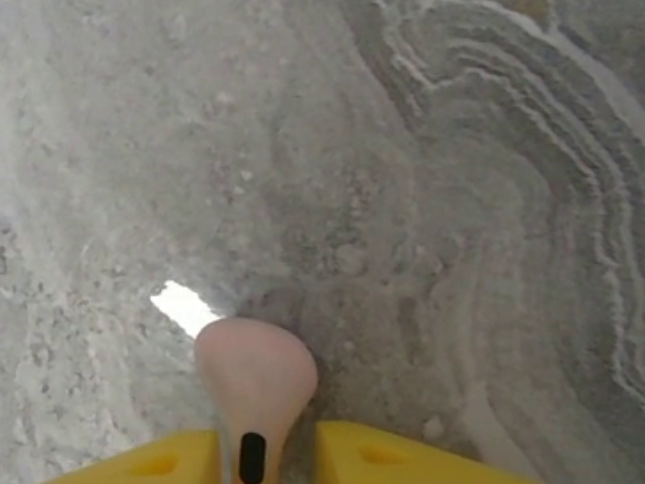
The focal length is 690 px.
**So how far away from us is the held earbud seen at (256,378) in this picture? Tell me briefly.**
86 millimetres, roughly.

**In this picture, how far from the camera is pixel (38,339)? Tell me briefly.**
About 106 millimetres.

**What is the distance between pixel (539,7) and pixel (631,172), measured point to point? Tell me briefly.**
22 millimetres or so.

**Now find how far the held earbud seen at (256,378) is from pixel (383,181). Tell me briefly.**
Straight line: 29 millimetres.

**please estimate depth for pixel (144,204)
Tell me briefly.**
About 98 millimetres.

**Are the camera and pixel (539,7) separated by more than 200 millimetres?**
no

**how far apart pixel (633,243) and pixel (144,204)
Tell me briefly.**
My estimate is 63 millimetres.

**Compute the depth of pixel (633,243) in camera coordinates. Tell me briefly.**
The camera is 83 millimetres from pixel (633,243).

